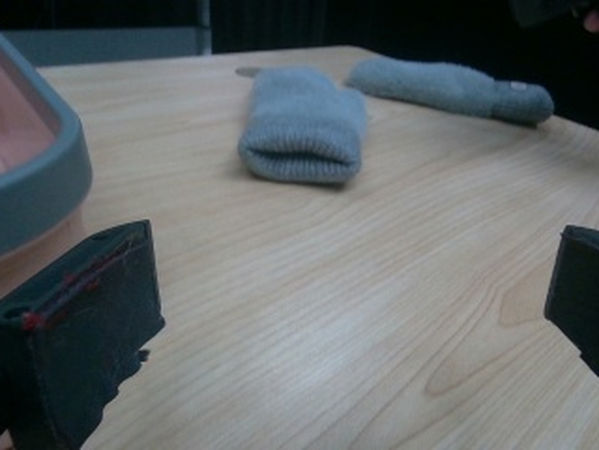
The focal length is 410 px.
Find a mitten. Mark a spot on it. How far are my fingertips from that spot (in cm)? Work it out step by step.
Where the fingertips would meet: pixel (349, 252), depth ≈ 11.4 cm
Mitten: pixel (298, 147), depth ≈ 26.1 cm
Forward = object depth - fingertip depth = 26.1 - 11.4 = 14.7 cm
Right of the fingertips ≈ -2.0 cm
Down from the fingertips ≈ -5.7 cm
Straight-line distance = √(forward² + right² + down²) = √(14.7² + (-2.0)² + (-5.7)²) = 15.9 cm
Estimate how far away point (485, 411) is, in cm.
15.3
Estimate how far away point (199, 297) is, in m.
0.184
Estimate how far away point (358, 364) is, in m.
0.164
